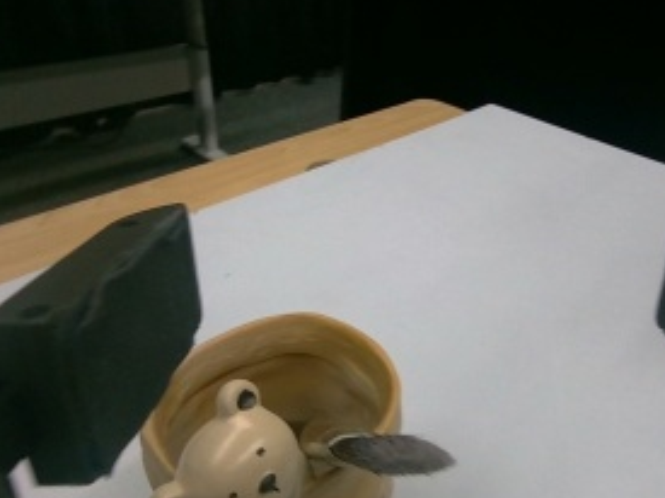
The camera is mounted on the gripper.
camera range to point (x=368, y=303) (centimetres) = 31.9
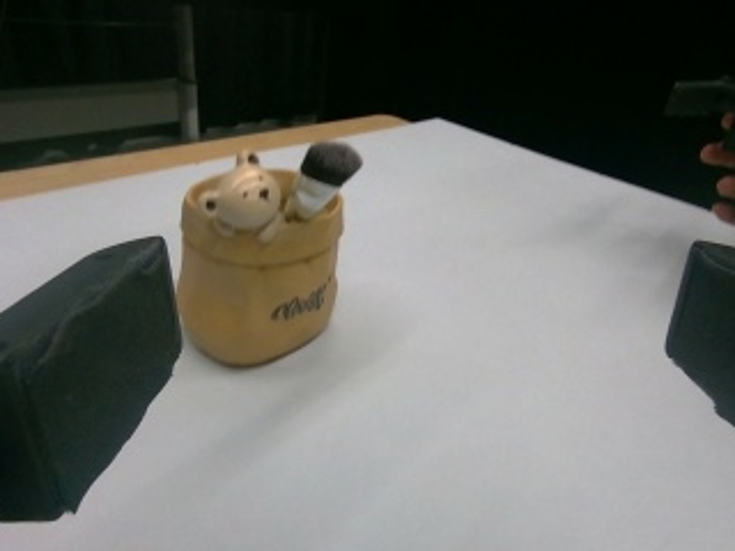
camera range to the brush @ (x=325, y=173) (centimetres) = 19.5
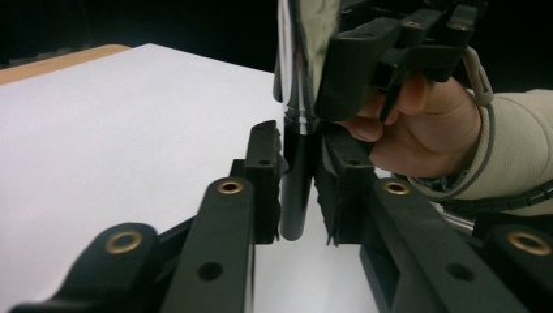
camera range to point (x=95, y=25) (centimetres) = 128.4
